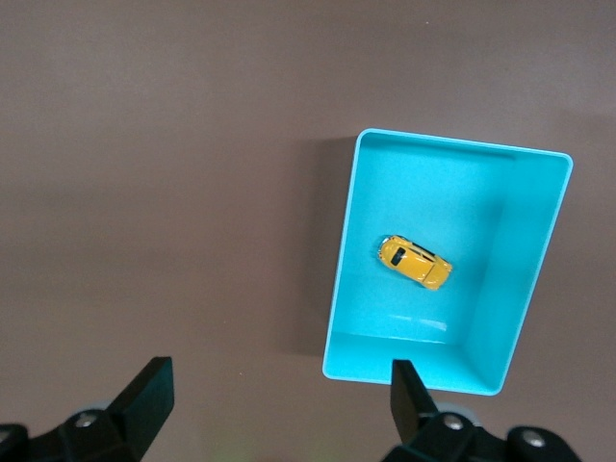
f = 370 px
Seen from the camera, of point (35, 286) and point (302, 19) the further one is point (35, 286).
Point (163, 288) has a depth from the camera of 565 mm.
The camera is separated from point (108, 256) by 551 mm.
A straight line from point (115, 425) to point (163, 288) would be 485 mm long.
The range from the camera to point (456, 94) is 485 mm.
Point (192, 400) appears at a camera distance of 620 mm.
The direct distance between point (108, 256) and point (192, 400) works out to 276 mm.
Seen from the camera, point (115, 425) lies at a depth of 110 mm.
